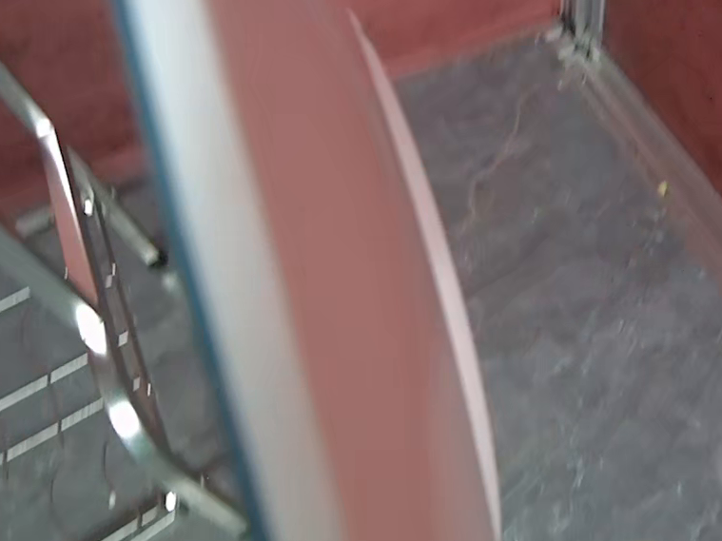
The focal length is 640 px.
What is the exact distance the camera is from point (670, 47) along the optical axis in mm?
531

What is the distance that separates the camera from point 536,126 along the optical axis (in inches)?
22.12

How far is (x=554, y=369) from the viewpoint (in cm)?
44.2

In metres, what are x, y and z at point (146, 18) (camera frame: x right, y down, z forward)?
(-0.016, -0.019, 0.054)

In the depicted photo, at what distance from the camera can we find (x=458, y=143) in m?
0.572

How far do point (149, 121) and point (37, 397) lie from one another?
532mm

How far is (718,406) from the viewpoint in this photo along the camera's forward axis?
0.399m

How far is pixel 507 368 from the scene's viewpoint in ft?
1.479

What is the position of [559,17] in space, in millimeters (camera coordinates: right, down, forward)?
(218, -257, 659)

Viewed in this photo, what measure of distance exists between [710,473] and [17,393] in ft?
1.636

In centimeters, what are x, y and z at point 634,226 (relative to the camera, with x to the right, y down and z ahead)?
(22.2, -3.3, 48.5)

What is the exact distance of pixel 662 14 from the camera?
52.3cm

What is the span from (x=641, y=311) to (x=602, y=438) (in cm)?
9.7

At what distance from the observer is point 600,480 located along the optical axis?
0.397 metres

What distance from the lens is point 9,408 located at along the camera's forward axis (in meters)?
0.532
